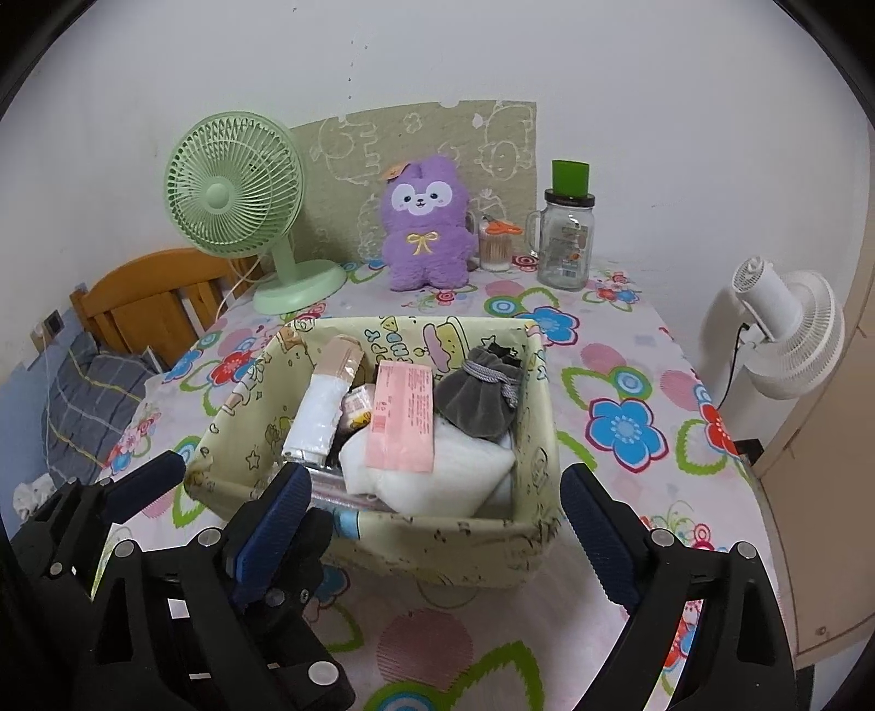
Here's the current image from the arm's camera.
Input: If the gripper traveled in a straight line from the camera to each object, which trip would be longer, the purple plush or the pink packet at 402,415? Return JSON.
Output: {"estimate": "the purple plush"}
Input: If a label said the purple plush is shorter than the pink packet at 402,415, would the label be inaccurate? Return JSON.
Output: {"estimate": "yes"}
Input: With a depth crop keeping only points closer than some threshold, which of the pink packet at 402,415 or the purple plush could be kept while the other is removed? Return JSON.
Output: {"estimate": "the pink packet"}
